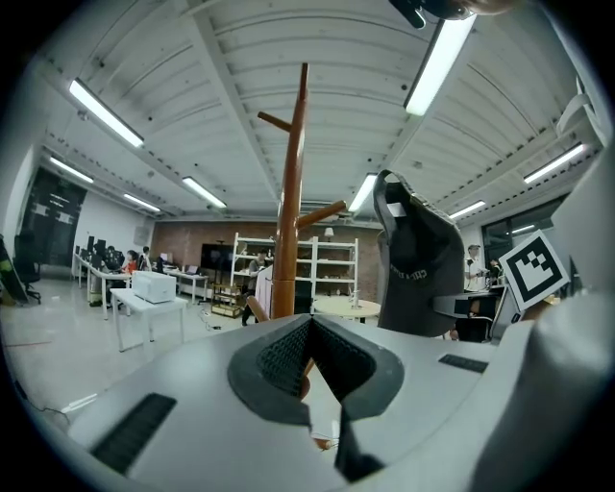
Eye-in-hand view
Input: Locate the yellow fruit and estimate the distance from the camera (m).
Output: Not visible
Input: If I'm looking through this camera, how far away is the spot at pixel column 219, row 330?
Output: Roughly 2.18 meters
